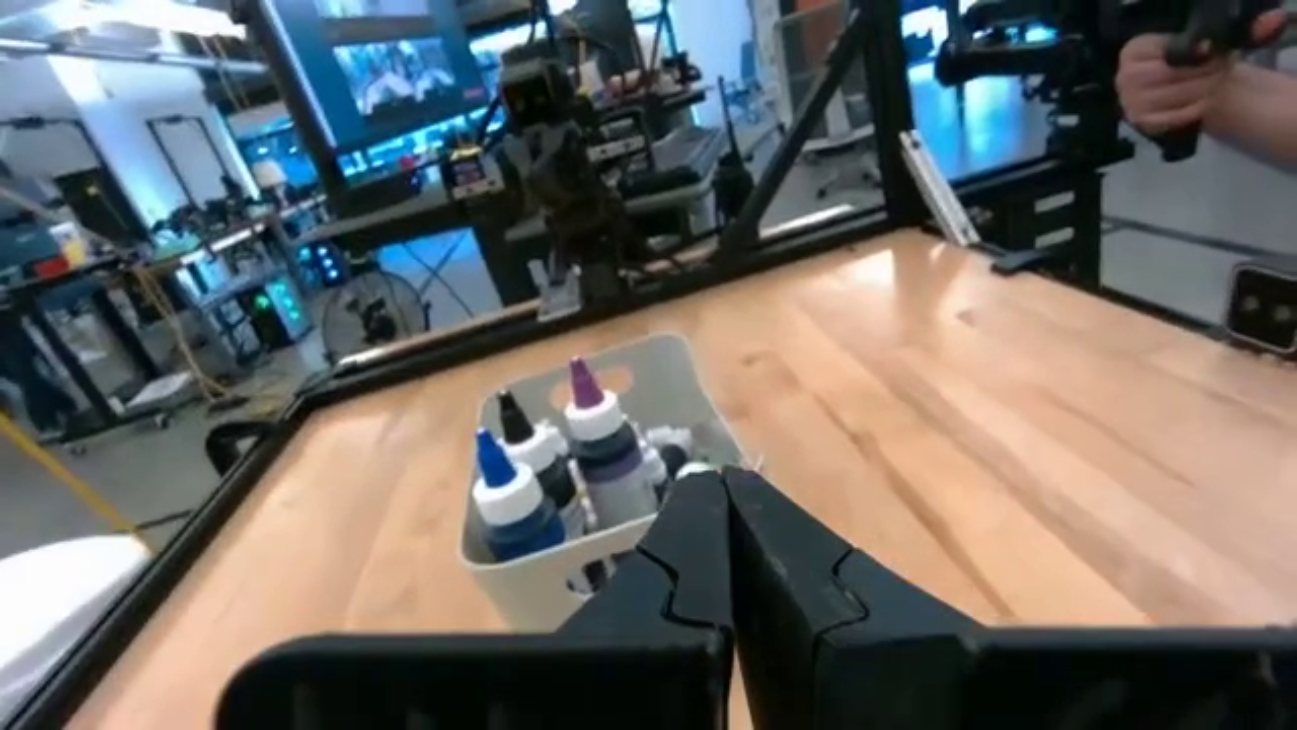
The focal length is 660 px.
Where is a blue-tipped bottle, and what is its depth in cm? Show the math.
Location: (515, 507)
Endpoints: (476, 508), (536, 478)
Size in the image = √((536 − 476)² + (508 − 478)²) = 67 px
Physical size ≈ 2.8 cm
Depth = focal length × physical size ÷ size in the image = 660 × 2.8 ÷ 67 = 27.6 cm
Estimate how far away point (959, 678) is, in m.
0.038
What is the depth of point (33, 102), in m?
3.863
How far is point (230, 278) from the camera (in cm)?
416.2
